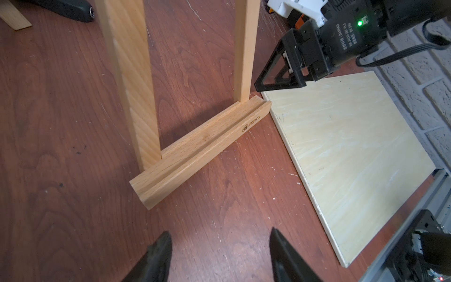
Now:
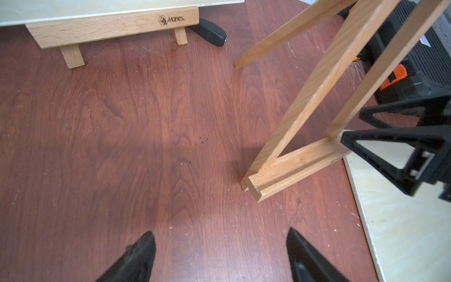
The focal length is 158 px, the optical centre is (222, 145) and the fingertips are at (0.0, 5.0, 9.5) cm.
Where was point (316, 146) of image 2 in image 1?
[224, 116]
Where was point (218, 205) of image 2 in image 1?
[115, 226]
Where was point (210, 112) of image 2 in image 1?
[86, 110]
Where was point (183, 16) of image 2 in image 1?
out of view
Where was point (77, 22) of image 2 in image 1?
out of view
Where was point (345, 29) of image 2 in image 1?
out of view
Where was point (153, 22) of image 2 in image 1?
out of view
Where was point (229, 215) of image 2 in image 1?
[134, 232]
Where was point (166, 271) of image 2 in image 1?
out of view
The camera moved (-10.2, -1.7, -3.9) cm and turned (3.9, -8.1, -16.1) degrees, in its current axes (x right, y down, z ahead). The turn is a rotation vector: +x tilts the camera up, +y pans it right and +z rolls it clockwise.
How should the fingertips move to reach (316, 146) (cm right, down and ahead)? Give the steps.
In image 1: (224, 116)
Lens distortion: small
Without the rotation = (224, 116) rotated by (-3.9, 8.1, 16.1) degrees = (253, 131)
Parallax in x = 253 - 316 = -63 px
Pixels from centre = 253 - 222 = 31 px
Depth = (focal length * move right - pixels from centre * move ahead) / parallax = (158 * (-10.2) - 31 * (-3.9)) / (-63) = (-1611.6 - (-120.9)) / (-63) = -1490.7 / (-63) = 23.7 cm
Right of the camera = (x - centre x) * depth / focal length = (316 - 222) * 23.7 / 158 = 14.1 cm
Down from the camera = (y - centre y) * depth / focal length = (146 - 145) * 23.7 / 158 = 0.1 cm
From the fingertips = (right, down, depth) - fingertips = (14.1, 0.1, 23.7) - (0.0, 5.0, 9.5) = (14.1, -4.9, 14.2) cm
Between the fingers? no
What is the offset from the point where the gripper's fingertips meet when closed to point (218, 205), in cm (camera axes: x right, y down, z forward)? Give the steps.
In image 1: (115, 226)
Lens distortion: small
Without the rotation = (115, 226) rotated by (-3.9, 8.1, 16.1) degrees = (124, 204)
Parallax in x = 124 - 218 = -94 px
Pixels from centre = 124 - 222 = -98 px
Depth = (focal length * move right - pixels from centre * move ahead) / parallax = (158 * (-10.2) - (-98) * (-3.9)) / (-94) = (-1611.6 - 382.2) / (-94) = -1993.8 / (-94) = 21.2 cm
Right of the camera: about -0.5 cm
Down from the camera: about 7.5 cm
From the fingertips = (right, down, depth) - fingertips = (-0.5, 7.5, 21.2) - (0.0, 5.0, 9.5) = (-0.5, 2.5, 11.7) cm
Between the fingers? no
